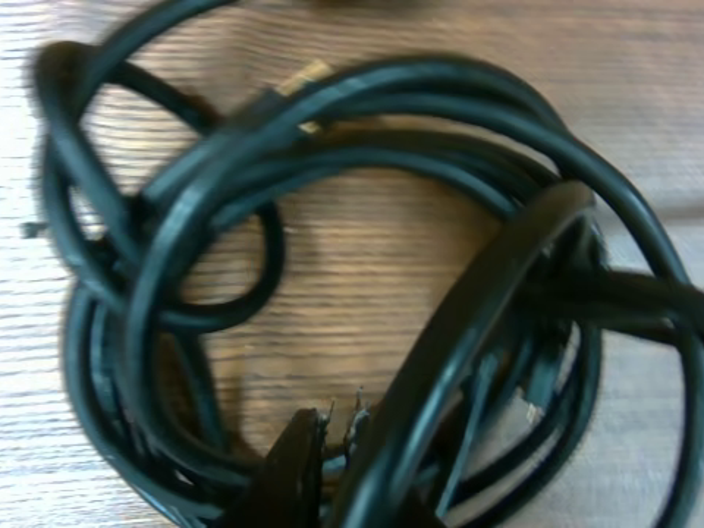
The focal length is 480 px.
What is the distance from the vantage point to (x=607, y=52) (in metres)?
0.127

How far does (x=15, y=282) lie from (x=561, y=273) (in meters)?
0.128

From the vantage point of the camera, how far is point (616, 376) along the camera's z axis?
0.481ft

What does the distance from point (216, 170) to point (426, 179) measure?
0.059 metres

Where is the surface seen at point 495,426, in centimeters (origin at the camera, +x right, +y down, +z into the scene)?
(4.2, 4.8, 14.2)

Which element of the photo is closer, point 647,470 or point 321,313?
point 321,313

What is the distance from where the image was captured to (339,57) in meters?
0.116

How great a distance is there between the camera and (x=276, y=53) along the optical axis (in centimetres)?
11.4

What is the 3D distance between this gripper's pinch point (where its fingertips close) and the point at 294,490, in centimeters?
3.2

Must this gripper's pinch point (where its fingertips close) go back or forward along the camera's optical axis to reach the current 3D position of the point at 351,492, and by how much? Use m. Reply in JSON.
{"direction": "back", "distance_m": 0.038}

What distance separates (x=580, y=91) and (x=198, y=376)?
124mm

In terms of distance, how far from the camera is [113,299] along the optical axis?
8.7 centimetres

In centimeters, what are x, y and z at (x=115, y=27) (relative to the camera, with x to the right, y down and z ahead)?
(-5.4, -5.4, 10.7)

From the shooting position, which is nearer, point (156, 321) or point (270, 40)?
point (156, 321)

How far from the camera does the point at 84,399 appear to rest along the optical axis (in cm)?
10.4

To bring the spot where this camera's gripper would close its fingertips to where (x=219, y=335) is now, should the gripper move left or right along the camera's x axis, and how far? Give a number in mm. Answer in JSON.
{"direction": "left", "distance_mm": 32}

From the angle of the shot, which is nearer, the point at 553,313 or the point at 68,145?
the point at 68,145

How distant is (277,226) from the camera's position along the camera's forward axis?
11.7 centimetres

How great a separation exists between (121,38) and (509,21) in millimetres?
93

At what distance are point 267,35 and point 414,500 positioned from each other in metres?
0.103

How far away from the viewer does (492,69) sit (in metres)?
0.105

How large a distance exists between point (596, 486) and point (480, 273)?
12.6 centimetres

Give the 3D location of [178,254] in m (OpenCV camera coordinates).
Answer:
(-0.032, -0.002, 0.086)

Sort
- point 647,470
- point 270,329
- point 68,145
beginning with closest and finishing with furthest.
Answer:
point 68,145
point 270,329
point 647,470

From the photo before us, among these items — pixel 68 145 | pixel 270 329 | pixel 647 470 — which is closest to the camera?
pixel 68 145

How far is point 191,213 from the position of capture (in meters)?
0.086

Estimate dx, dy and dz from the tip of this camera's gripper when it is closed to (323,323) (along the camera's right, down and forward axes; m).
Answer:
(-0.004, -0.018, 0.033)
